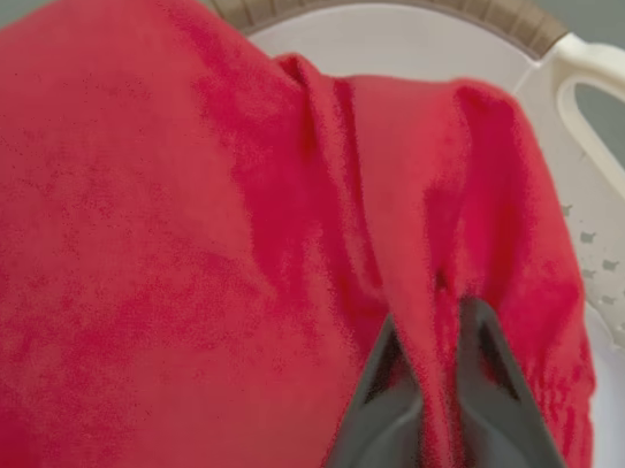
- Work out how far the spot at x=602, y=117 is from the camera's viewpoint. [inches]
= 11.9
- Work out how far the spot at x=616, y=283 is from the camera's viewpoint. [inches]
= 7.3
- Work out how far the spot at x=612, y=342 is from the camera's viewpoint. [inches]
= 8.0
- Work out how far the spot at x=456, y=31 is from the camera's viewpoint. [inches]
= 6.4
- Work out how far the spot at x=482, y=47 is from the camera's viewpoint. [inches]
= 6.4
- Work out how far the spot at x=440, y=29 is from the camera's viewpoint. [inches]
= 6.5
